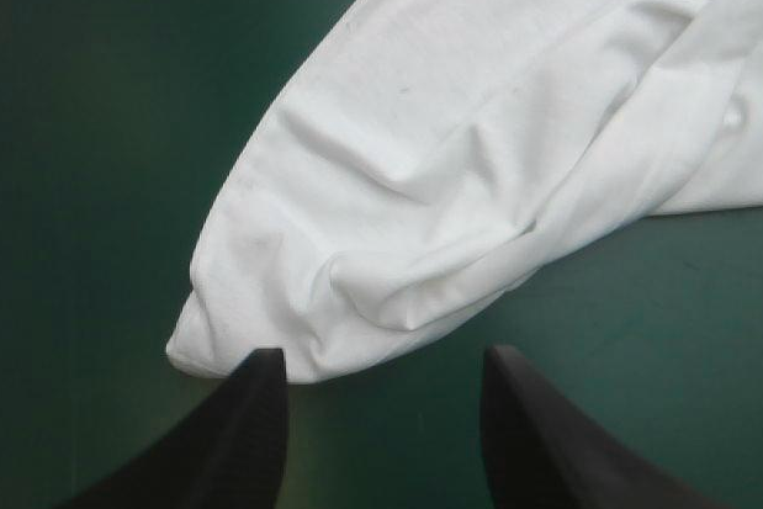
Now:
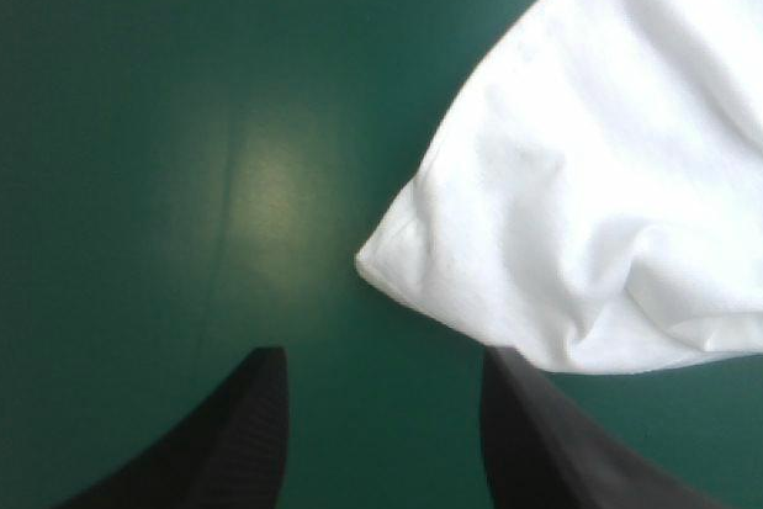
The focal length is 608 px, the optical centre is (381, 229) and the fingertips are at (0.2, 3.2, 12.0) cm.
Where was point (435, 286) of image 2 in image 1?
[221, 350]
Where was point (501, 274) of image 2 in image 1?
[269, 327]
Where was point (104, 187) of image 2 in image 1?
out of view
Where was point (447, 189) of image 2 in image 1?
[211, 278]
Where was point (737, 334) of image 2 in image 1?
[424, 310]
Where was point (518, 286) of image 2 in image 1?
[281, 331]
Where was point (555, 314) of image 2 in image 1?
[304, 338]
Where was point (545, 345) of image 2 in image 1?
[307, 364]
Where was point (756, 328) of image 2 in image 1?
[432, 300]
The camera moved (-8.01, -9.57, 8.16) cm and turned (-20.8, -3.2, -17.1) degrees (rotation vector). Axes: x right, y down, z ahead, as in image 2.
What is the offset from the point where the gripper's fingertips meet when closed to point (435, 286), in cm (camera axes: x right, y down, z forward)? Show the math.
In image 1: (221, 350)
Lens distortion: small
Without the rotation = (221, 350) rotated by (20.8, 3.2, 17.1) degrees = (260, 82)
Disparity in y = 82 − 286 = -204 px
Pixels from centre = 82 − 229 = -147 px
Depth = (focal length × move down − pixels from centre × move ahead) ÷ disparity = (608 × (-9.57) − (-147) × 8.16) ÷ (-204) = (-5818.56 − (-1199.52)) ÷ (-204) = -4619.04 ÷ (-204) = 22.6 cm
Right of the camera = (x − centre x) × depth ÷ focal length = (435 − 381) × 22.6 ÷ 608 = 2.0 cm
Down from the camera = (y − centre y) × depth ÷ focal length = (286 − 229) × 22.6 ÷ 608 = 2.1 cm
Offset = (right, down, depth) − fingertips = (2.0, 2.1, 22.6) − (0.2, 3.2, 12.0) = (1.8, -1.1, 10.6) cm
Between the fingers? no
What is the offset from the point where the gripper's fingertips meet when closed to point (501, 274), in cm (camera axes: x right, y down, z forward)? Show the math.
In image 1: (269, 327)
Lens distortion: small
Without the rotation = (269, 327) rotated by (20.8, 3.2, 17.1) degrees = (311, 74)
Disparity in y = 74 − 274 = -200 px
Pixels from centre = 74 − 229 = -155 px
Depth = (focal length × move down − pixels from centre × move ahead) ÷ disparity = (608 × (-9.57) − (-155) × 8.16) ÷ (-200) = (-5818.56 − (-1264.8)) ÷ (-200) = -4553.76 ÷ (-200) = 22.8 cm
Right of the camera = (x − centre x) × depth ÷ focal length = (501 − 381) × 22.8 ÷ 608 = 4.5 cm
Down from the camera = (y − centre y) × depth ÷ focal length = (274 − 229) × 22.8 ÷ 608 = 1.7 cm
Offset = (right, down, depth) − fingertips = (4.5, 1.7, 22.8) − (0.2, 3.2, 12.0) = (4.3, -1.5, 10.8) cm
Between the fingers? no
